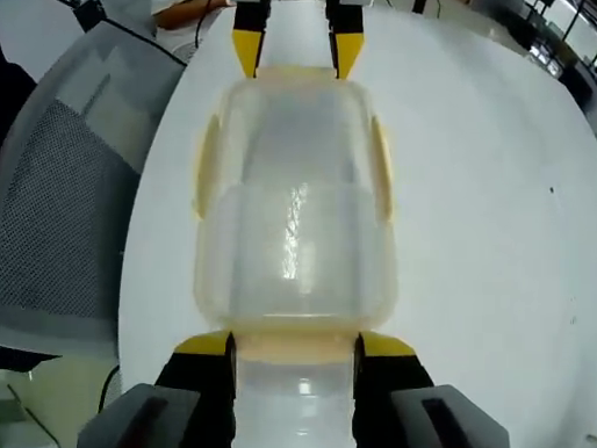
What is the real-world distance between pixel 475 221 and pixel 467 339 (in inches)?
4.93

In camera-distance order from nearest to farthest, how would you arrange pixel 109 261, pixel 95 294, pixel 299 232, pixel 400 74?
pixel 299 232, pixel 95 294, pixel 109 261, pixel 400 74

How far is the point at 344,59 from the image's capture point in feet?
0.495

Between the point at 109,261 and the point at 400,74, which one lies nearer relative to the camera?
the point at 109,261

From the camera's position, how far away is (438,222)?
0.221 m

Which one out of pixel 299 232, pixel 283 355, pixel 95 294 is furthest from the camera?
pixel 95 294

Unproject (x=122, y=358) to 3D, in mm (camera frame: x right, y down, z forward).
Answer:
(-187, 144, 185)

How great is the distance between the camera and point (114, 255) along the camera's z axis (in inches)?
9.42

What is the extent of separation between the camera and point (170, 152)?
0.853 ft

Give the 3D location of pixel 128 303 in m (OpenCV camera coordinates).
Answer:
(-0.178, 0.084, 0.205)

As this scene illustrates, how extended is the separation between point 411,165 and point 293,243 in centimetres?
16.1

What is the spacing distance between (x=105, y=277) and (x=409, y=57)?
543mm

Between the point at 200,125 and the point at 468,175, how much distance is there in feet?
1.078

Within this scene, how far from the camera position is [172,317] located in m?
0.200

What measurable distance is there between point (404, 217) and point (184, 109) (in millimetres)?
303

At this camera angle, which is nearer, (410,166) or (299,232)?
(299,232)

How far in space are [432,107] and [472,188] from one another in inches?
4.90

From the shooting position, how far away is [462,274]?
203 mm

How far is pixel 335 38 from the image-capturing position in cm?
13.5

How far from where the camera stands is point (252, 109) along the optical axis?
207 mm

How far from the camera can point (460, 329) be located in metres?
0.186

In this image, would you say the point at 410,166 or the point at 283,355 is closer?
the point at 283,355

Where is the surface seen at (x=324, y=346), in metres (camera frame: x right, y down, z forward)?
(0.013, 0.061, 0.112)
